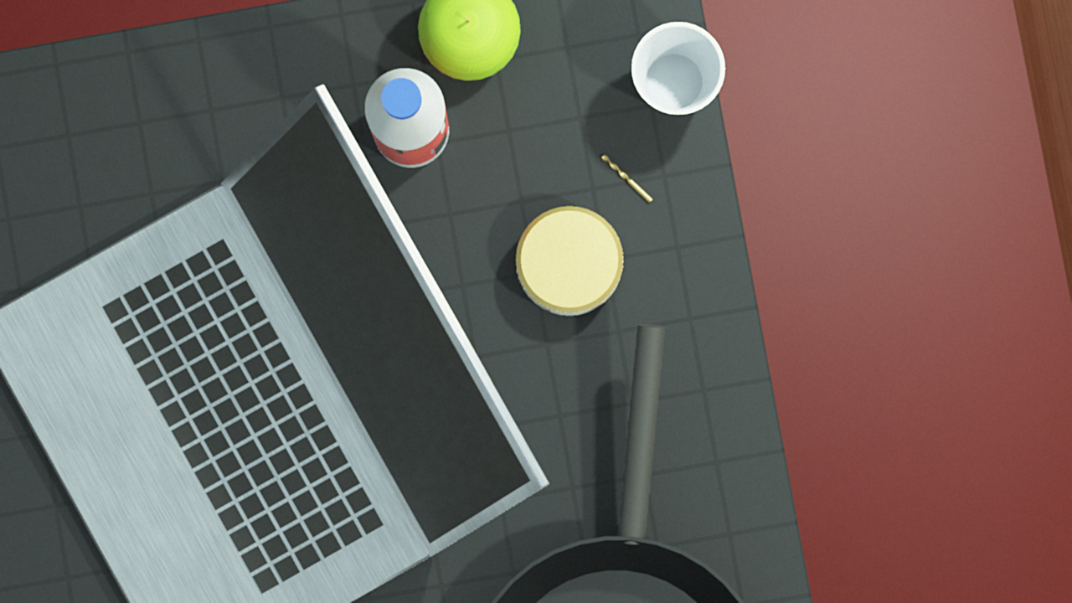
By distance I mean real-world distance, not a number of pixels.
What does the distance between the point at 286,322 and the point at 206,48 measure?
9.18 inches

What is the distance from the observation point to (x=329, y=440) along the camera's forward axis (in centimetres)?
255.6

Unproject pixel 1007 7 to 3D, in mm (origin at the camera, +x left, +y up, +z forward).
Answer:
(-471, 294, 3205)

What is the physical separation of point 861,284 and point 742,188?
152 mm

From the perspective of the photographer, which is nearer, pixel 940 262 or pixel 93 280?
pixel 93 280

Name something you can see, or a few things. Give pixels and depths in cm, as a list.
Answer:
- bottle (407, 117): 241.5 cm
- cup (678, 68): 258.9 cm

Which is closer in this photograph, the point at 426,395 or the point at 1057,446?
the point at 426,395

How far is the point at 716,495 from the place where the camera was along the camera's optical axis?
2.565 metres

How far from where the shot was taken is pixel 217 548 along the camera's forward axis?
2550 mm

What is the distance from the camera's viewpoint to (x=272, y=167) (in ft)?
8.187

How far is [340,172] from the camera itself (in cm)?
241.4

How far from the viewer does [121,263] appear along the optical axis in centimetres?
256.9

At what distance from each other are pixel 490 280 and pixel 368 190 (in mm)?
216

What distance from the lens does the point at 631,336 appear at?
2575mm

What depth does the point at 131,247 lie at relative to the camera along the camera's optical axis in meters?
2.570

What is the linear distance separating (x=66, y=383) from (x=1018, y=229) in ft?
3.506

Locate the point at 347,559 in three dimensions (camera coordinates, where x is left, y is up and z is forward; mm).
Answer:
(149, -205, 2549)
